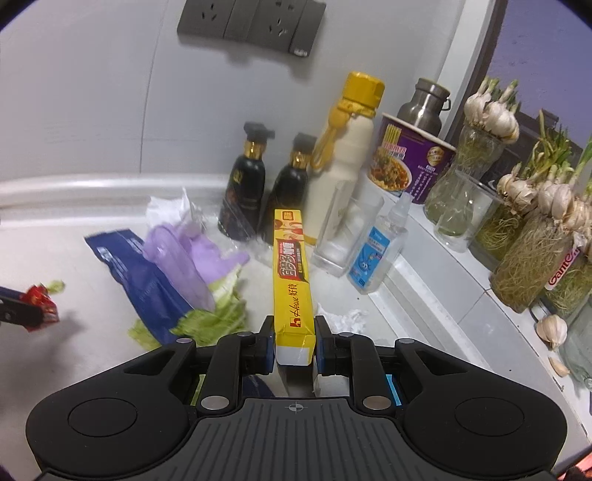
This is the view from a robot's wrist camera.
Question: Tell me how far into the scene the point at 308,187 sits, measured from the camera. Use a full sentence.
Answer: The depth of the point at 308,187 is 34.6 centimetres.

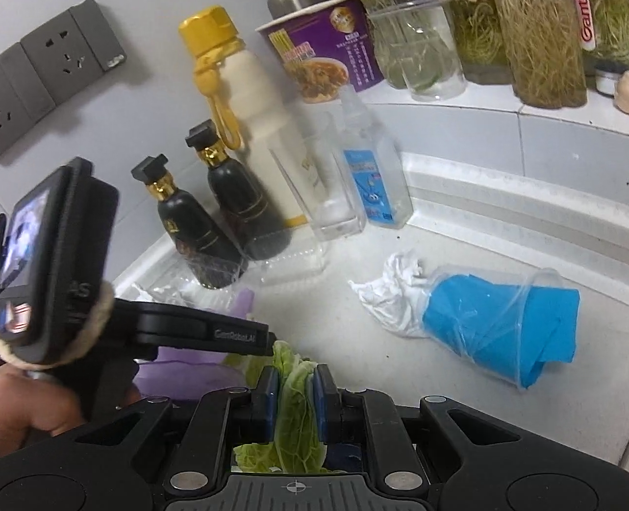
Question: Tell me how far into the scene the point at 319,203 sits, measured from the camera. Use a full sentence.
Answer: The depth of the point at 319,203 is 36.9 centimetres.

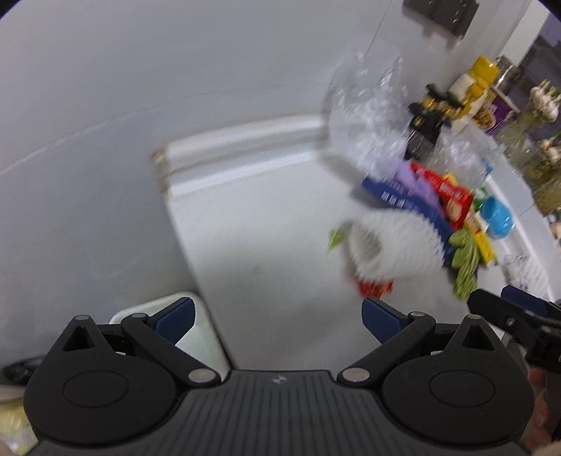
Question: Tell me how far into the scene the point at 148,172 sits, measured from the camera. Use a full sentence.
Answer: The depth of the point at 148,172 is 30.7 centimetres.

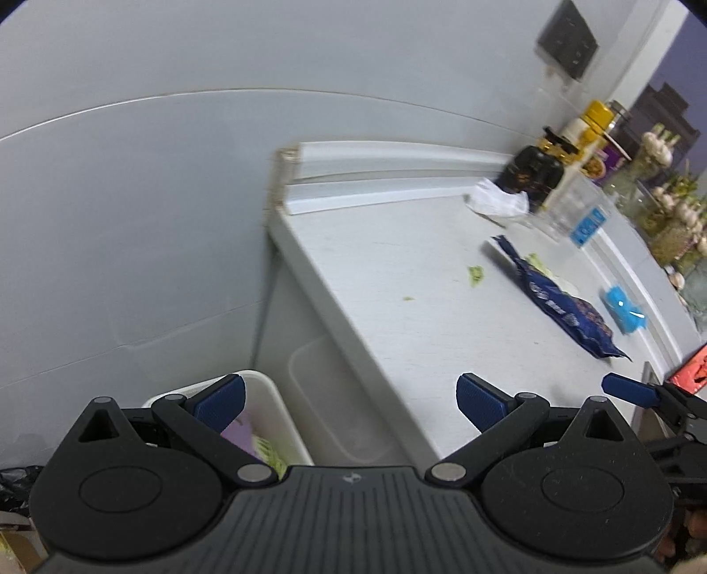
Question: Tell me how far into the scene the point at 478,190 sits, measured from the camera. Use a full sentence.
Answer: The depth of the point at 478,190 is 37.5 centimetres.

